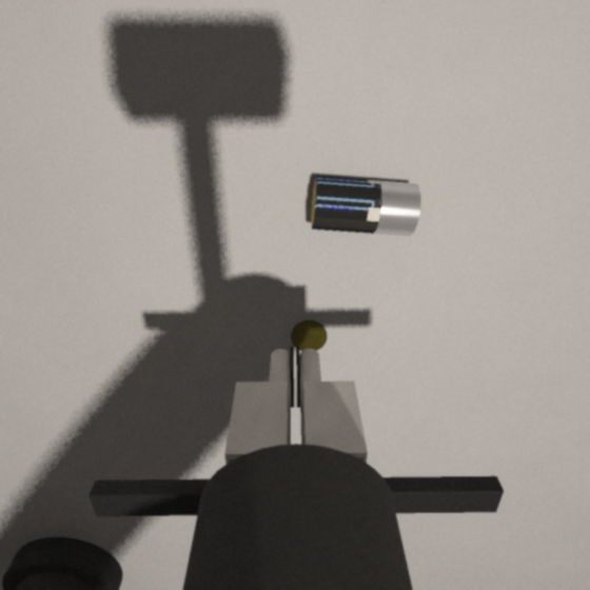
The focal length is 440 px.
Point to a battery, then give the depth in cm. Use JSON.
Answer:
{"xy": [365, 205], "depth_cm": 20.5}

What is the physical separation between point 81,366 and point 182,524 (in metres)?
0.161

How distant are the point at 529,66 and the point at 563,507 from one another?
0.324 m

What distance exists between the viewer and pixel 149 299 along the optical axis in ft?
0.836

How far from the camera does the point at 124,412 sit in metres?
0.294

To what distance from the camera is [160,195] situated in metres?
0.227

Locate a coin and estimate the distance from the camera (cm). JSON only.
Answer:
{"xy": [309, 335], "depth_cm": 26.5}

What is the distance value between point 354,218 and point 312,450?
0.406 feet

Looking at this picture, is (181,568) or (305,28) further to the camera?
(181,568)

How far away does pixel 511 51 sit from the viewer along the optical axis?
0.199 meters

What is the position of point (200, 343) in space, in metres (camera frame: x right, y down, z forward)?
(-0.058, 0.030, 0.270)

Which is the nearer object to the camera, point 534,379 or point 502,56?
point 502,56

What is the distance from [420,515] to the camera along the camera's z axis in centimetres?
34.7

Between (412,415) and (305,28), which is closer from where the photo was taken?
(305,28)

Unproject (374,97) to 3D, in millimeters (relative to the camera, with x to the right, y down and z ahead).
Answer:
(38, -94, 207)

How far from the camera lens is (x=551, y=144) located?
21.8cm

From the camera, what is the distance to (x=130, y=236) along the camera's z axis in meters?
0.237

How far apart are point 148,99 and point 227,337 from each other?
13.6cm

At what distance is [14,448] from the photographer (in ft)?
1.008
